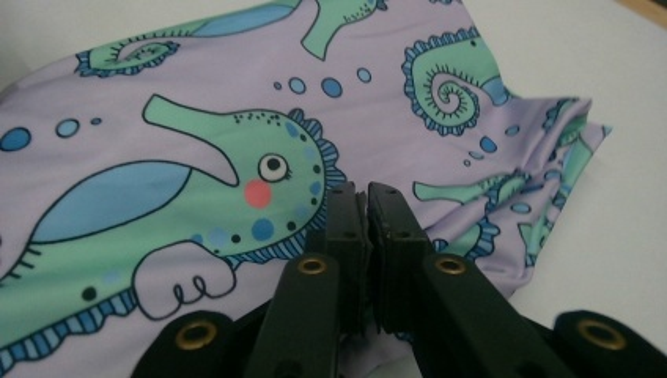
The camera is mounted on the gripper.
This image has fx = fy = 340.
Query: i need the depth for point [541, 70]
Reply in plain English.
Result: The distance between the lens and point [541, 70] is 204 mm.
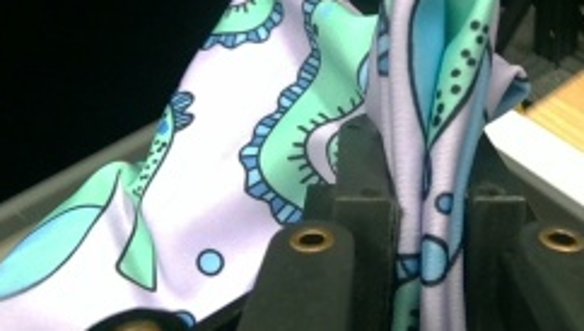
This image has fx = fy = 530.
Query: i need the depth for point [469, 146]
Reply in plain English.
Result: The distance between the lens and point [469, 146] is 82 mm.
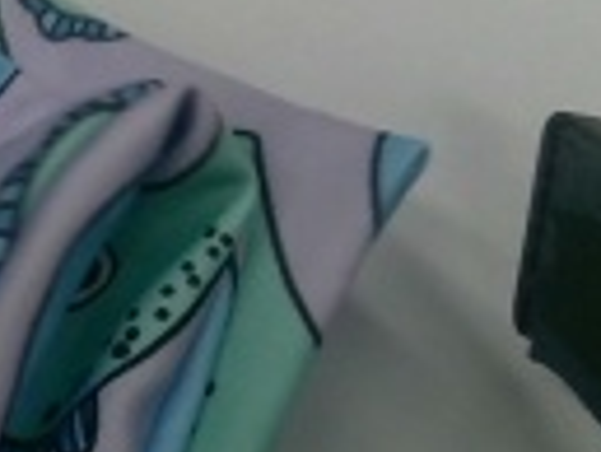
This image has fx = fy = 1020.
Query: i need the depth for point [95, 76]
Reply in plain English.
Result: The distance between the lens and point [95, 76] is 98 mm.
